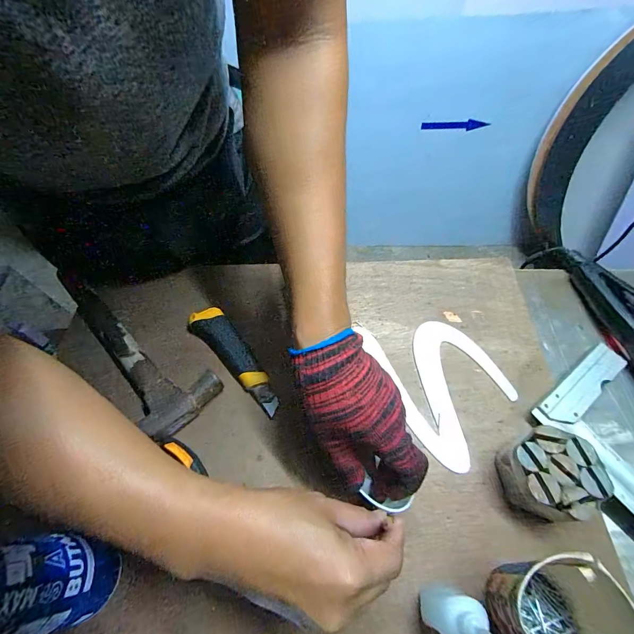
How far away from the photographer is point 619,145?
0.936 m

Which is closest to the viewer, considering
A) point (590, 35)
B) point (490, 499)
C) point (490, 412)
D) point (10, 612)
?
point (10, 612)

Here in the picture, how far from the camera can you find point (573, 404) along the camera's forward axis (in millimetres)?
354

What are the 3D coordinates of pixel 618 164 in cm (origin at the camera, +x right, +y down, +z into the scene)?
(85.7, -43.3, 95.4)

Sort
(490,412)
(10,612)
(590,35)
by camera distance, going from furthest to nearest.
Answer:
(590,35) > (490,412) > (10,612)

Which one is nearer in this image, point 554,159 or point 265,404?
point 265,404

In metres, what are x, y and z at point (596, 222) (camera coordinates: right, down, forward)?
(0.857, -0.291, 1.032)

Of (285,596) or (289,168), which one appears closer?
(285,596)

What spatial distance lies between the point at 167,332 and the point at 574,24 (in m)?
1.434

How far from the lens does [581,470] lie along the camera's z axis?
29.0cm

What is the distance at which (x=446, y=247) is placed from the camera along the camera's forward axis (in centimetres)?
144.7

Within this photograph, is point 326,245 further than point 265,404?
No

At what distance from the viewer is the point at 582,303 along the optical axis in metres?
0.454

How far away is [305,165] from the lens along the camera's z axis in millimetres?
280

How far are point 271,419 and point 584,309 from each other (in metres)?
0.434

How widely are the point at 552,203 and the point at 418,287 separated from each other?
947mm

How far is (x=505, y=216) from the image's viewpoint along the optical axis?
4.058 ft

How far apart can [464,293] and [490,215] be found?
0.991 m

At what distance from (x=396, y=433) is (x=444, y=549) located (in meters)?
0.135

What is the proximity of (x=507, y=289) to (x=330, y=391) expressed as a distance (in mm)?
318

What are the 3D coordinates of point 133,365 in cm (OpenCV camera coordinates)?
(-21.2, 5.5, 38.8)

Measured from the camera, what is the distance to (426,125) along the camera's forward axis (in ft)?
4.044

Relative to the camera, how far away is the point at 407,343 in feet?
1.355
